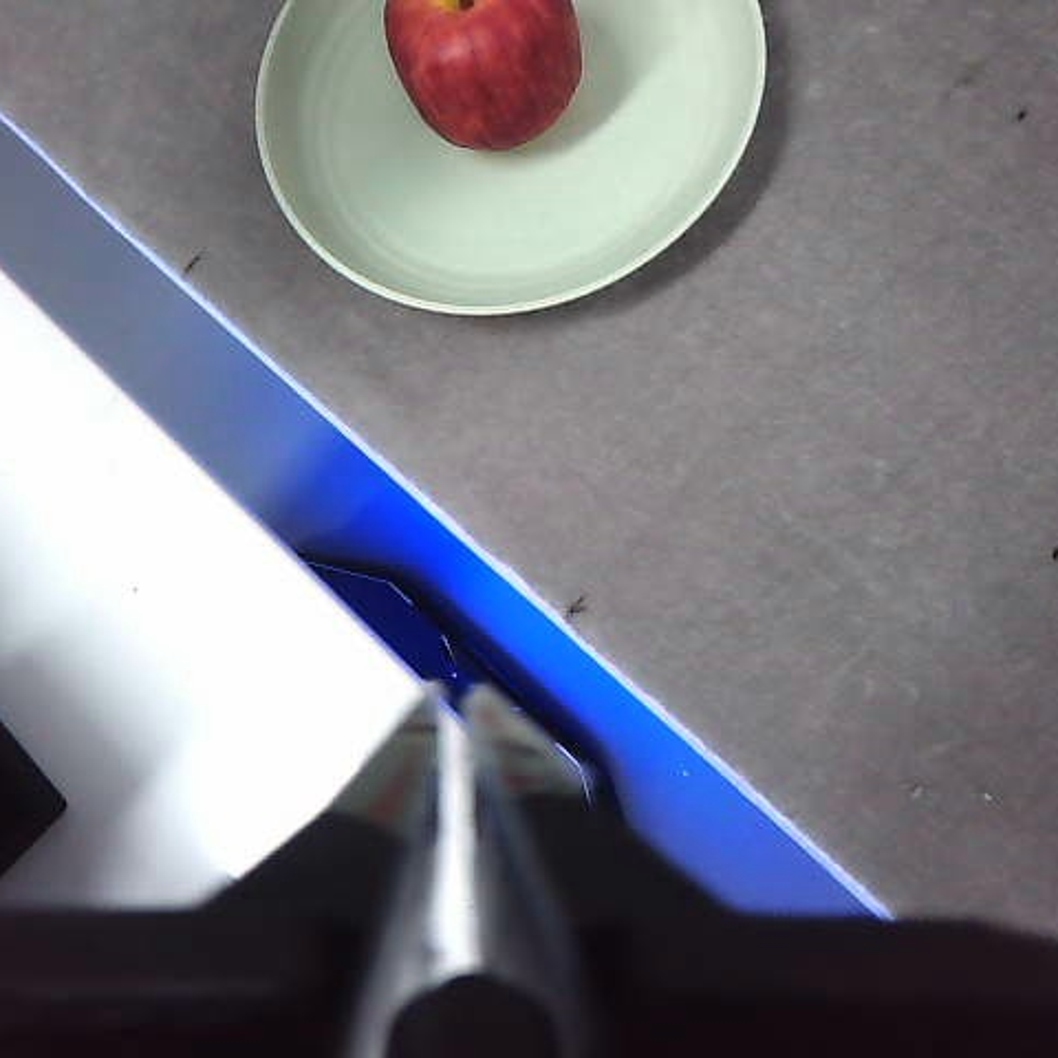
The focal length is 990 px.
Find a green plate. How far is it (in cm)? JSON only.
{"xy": [441, 225], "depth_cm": 40.5}
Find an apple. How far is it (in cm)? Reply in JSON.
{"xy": [490, 67], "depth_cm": 35.2}
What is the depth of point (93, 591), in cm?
39.8
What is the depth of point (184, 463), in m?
0.405
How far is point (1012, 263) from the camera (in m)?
0.363
